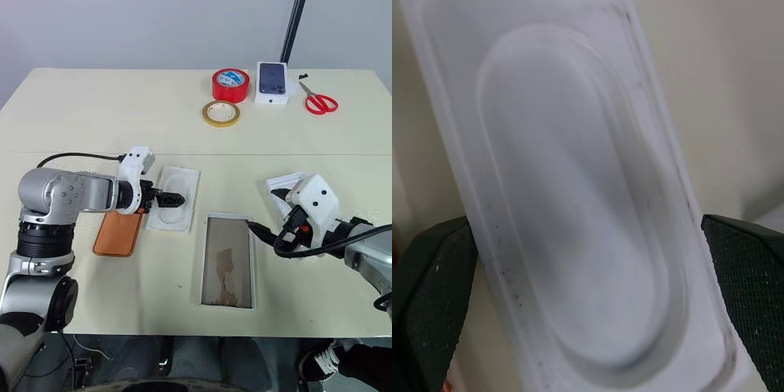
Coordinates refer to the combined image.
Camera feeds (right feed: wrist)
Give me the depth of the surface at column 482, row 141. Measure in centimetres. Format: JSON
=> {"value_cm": 9.8}
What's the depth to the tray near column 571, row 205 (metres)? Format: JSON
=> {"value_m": 0.108}
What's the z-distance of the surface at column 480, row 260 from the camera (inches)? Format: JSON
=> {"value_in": 3.7}
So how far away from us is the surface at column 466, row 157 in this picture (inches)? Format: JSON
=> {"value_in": 3.8}
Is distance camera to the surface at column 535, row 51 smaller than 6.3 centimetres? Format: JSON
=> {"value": false}
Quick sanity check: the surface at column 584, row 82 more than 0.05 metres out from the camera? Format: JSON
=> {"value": true}
